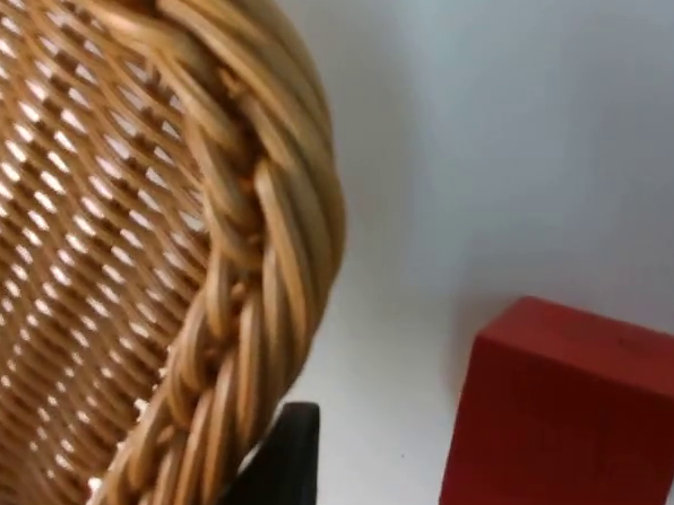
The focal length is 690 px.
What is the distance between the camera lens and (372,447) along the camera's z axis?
9.64 inches

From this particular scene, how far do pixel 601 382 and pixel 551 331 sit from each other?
0.025 metres

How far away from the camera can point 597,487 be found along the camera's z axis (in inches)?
6.22

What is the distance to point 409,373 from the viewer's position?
0.234 metres

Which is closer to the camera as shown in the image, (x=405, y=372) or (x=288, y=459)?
(x=288, y=459)

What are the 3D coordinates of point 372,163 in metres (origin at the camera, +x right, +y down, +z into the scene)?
(0.012, -0.030, 0.233)

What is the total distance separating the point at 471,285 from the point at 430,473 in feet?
0.224

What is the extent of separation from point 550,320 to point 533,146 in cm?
5.3

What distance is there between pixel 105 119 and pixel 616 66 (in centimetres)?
15.5

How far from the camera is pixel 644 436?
15.3cm

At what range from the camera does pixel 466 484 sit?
17.3 cm

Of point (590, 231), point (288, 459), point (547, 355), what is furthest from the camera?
point (590, 231)

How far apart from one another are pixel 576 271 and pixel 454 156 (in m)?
0.052

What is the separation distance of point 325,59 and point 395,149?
0.041m

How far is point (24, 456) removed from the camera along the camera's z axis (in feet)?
0.851

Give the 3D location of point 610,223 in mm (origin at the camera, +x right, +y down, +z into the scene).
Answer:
(78, -8, 198)

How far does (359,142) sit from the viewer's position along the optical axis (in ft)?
0.768

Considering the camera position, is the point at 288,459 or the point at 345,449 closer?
the point at 288,459

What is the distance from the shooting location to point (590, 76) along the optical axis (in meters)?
0.197

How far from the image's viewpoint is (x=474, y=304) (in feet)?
0.724

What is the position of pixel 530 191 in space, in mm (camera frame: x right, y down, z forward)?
(58, -18, 208)

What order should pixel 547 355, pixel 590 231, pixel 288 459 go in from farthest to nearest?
pixel 590 231 > pixel 547 355 > pixel 288 459
